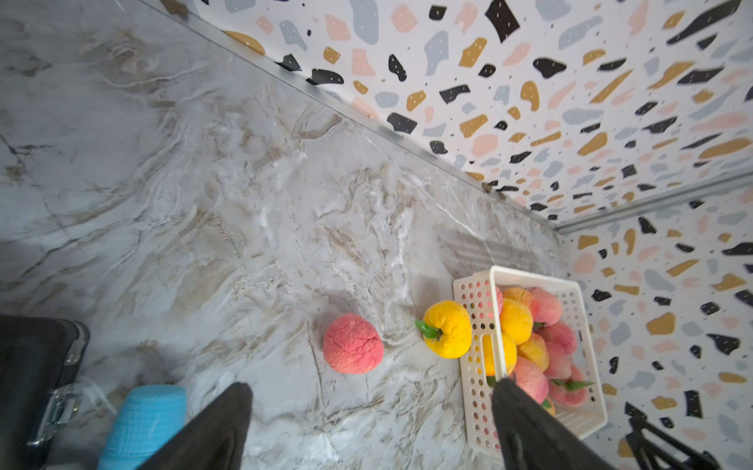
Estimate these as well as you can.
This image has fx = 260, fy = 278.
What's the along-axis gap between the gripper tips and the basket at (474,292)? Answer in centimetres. About 27.2 centimetres
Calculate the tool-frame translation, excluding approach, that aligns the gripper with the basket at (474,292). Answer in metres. 0.160 metres to the right, 0.161 metres down
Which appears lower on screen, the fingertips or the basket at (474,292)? The fingertips
